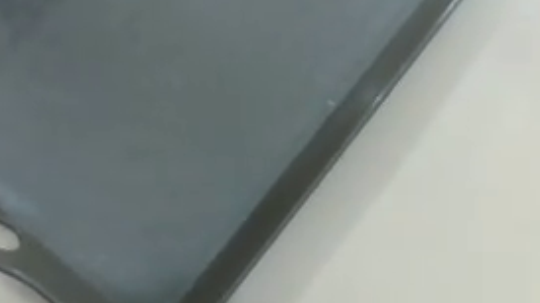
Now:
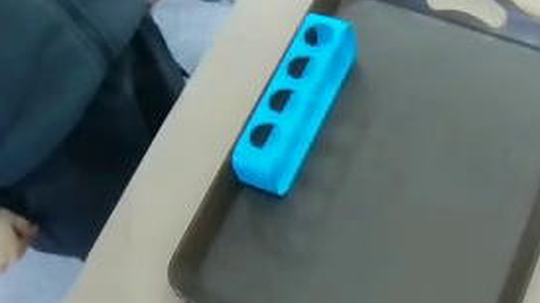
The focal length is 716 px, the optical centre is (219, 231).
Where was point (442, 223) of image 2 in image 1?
[214, 64]
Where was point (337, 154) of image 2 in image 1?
out of view
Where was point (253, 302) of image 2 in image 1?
out of view
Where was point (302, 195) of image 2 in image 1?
out of view
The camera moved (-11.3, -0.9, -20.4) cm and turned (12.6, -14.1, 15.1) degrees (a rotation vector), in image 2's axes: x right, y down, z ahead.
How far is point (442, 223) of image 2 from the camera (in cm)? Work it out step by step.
Same point in image 1: (214, 64)
Lens distortion: too large to triangulate
Estimated depth: about 60.8 cm
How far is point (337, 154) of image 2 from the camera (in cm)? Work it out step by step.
Same point in image 1: out of view, so can't triangulate
Estimated depth: about 65.3 cm
